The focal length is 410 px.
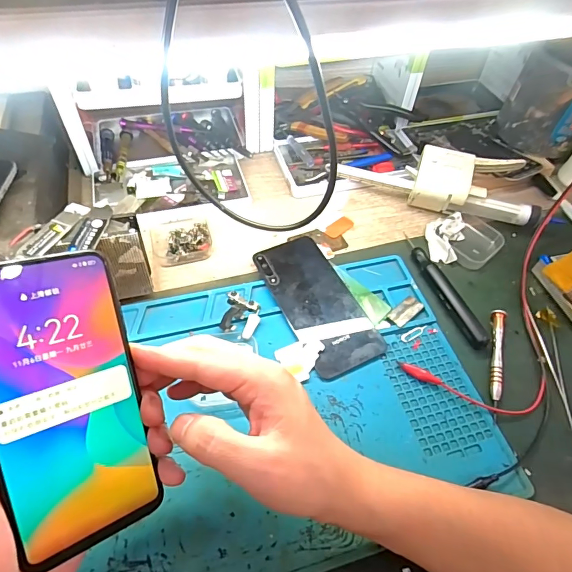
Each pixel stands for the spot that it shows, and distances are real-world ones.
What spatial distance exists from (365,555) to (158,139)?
0.513 m

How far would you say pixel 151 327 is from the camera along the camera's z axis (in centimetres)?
38.7

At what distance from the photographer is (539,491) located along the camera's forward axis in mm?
319

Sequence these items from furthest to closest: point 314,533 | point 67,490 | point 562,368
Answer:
point 562,368 → point 314,533 → point 67,490

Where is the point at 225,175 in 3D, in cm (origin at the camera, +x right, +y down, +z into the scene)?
(-7.6, -13.9, 51.9)

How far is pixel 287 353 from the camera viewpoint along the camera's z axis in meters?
0.375

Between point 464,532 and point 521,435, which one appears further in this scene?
point 521,435

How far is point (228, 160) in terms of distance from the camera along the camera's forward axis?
545 mm

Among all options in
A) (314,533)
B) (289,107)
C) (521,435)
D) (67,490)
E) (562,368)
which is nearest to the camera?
(67,490)

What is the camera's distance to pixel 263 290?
415mm

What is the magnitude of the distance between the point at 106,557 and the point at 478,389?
0.317 m

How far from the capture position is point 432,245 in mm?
468

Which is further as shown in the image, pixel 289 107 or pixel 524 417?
pixel 289 107

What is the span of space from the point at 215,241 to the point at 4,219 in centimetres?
19.4

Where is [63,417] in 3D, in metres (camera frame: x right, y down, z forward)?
(-0.118, 0.070, 0.219)

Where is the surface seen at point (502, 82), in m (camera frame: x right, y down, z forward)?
(0.338, -0.317, 0.642)

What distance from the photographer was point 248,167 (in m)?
0.547

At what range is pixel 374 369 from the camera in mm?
372

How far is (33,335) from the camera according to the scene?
0.213 m

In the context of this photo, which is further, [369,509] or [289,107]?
[289,107]

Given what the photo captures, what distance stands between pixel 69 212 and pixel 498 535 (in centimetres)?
38.5

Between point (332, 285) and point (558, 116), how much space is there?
371 mm

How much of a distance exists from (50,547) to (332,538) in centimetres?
17.9
